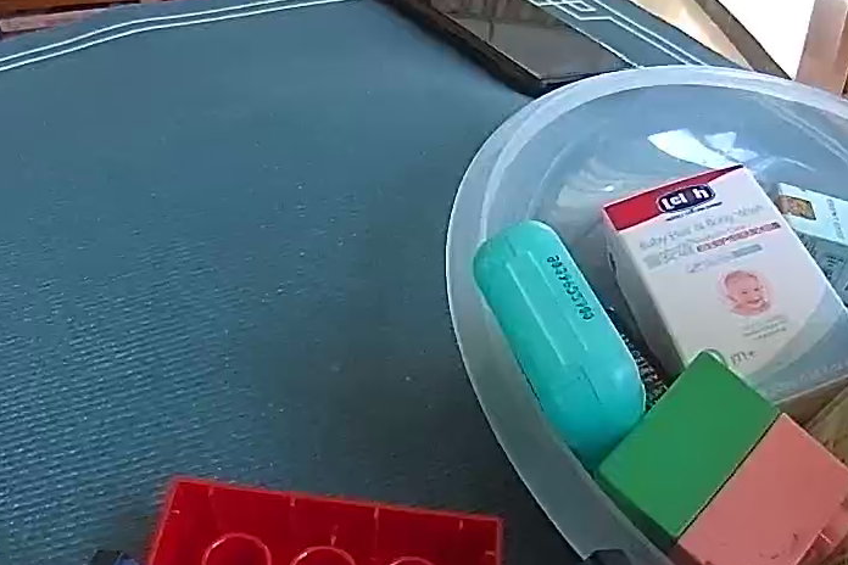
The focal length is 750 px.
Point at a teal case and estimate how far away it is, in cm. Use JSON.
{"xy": [572, 354], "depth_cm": 11.5}
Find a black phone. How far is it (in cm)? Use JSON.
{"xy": [484, 20], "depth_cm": 35.7}
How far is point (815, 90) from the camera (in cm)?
21.8
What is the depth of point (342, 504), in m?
0.135
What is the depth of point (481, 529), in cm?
13.5
